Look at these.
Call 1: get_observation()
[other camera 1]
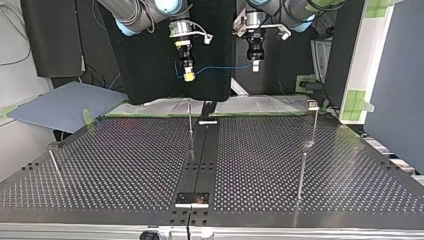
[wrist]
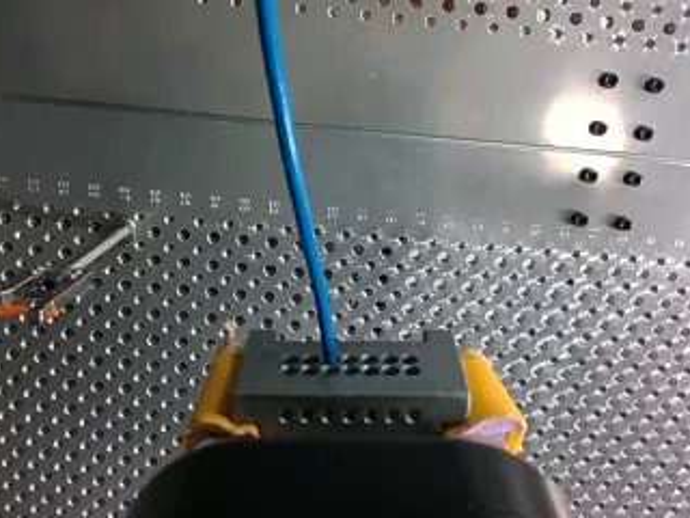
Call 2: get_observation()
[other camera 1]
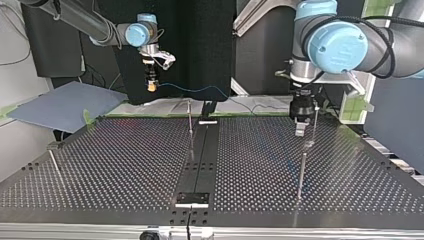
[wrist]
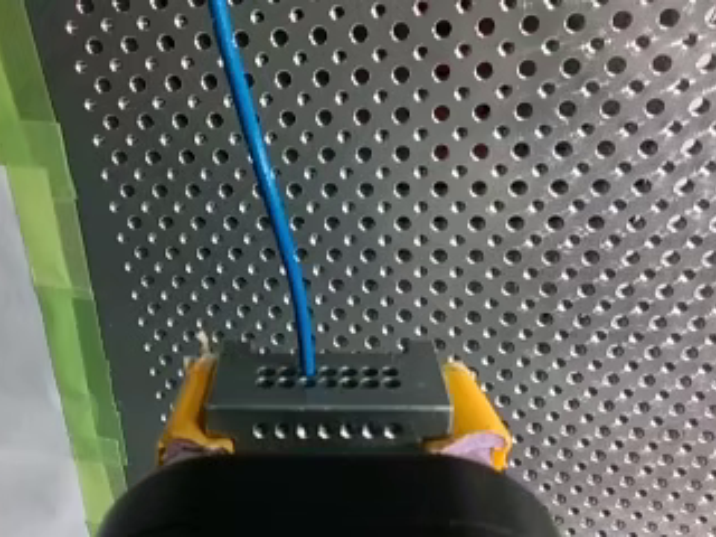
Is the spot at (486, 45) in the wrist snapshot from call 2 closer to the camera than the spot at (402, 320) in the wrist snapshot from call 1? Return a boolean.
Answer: True
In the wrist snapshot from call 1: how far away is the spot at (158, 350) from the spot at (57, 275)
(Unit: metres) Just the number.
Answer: 0.15
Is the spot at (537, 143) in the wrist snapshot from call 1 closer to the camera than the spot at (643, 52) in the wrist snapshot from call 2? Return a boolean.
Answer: False
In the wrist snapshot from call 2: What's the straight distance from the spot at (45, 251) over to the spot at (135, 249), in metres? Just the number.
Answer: 0.06
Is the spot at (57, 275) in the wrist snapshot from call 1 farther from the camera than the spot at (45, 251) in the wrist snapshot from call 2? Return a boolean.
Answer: False
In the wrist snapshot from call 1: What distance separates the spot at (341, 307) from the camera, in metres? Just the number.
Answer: 0.46
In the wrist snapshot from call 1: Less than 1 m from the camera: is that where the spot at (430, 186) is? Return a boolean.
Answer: True
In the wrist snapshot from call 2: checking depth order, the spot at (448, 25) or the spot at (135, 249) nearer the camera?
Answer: spot at (448, 25)
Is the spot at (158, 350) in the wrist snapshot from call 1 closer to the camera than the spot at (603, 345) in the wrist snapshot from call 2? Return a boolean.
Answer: False
